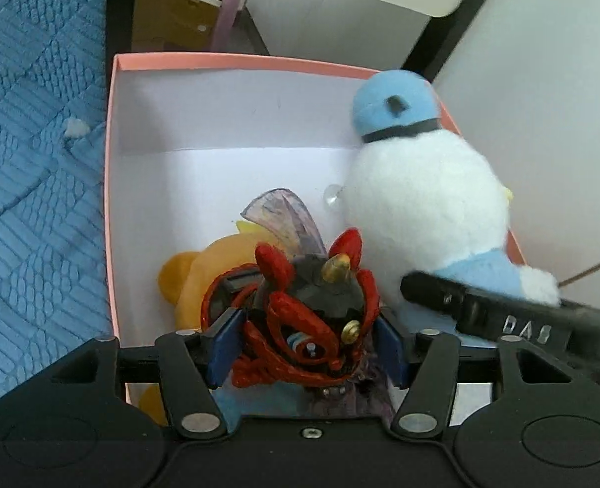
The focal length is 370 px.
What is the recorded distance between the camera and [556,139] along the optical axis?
340mm

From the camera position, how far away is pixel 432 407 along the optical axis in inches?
2.53

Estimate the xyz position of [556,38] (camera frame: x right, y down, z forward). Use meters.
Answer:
(0.298, -0.234, 0.306)

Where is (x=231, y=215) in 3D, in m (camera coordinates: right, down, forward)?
(-0.065, -0.027, 0.349)

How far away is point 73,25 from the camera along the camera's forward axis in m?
0.258

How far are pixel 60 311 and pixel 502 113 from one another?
1.749 feet

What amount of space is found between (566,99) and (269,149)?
34.9 cm

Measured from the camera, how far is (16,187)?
28.7 cm

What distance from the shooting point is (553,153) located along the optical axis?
0.348m

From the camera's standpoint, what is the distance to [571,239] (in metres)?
0.339

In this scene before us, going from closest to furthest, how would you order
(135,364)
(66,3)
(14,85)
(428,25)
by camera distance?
(135,364), (66,3), (14,85), (428,25)

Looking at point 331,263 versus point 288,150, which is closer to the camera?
point 331,263

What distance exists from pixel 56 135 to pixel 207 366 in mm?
352

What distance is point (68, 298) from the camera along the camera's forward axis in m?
0.273

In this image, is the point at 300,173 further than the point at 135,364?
Yes

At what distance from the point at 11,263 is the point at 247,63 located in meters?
0.283

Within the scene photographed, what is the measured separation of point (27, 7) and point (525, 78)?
555mm

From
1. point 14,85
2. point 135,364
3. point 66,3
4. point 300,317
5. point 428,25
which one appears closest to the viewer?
point 135,364

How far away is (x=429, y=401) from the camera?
0.066 m

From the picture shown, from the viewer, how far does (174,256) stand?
0.298 meters

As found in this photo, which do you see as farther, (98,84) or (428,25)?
(428,25)

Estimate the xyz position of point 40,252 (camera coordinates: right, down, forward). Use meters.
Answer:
(-0.233, 0.012, 0.276)

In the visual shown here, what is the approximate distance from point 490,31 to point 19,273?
60.8cm
